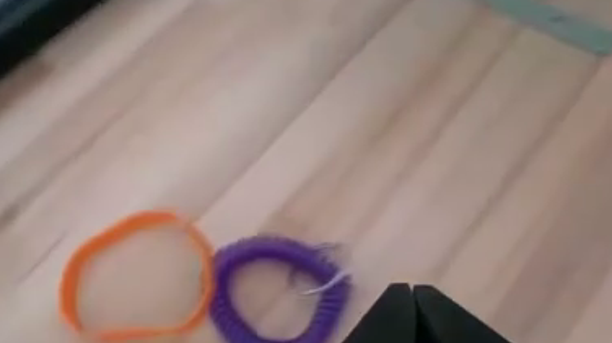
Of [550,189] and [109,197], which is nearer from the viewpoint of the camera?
[550,189]

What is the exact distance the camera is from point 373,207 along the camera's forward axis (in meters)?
0.210

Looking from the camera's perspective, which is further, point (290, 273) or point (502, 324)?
point (290, 273)

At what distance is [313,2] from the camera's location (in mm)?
279

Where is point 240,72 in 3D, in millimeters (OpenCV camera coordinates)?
(-30, -46, 259)

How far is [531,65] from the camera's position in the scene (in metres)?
0.238

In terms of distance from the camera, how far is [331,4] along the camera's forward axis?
0.277m

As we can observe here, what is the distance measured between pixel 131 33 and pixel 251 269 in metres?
0.148

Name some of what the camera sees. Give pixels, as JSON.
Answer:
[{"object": "orange ring", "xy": [134, 275]}, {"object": "purple ring", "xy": [274, 301]}]

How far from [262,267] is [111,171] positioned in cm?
8.3

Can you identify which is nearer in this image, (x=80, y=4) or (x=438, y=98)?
(x=438, y=98)

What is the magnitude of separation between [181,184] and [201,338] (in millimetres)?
68

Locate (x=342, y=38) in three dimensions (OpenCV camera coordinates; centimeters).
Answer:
(1.9, -6.4, 26.3)

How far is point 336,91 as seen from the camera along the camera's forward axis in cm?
24.5

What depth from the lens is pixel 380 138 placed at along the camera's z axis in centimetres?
22.8

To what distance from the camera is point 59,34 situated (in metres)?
0.288

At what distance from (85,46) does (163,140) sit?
0.078 metres

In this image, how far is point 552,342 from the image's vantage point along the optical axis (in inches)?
6.73
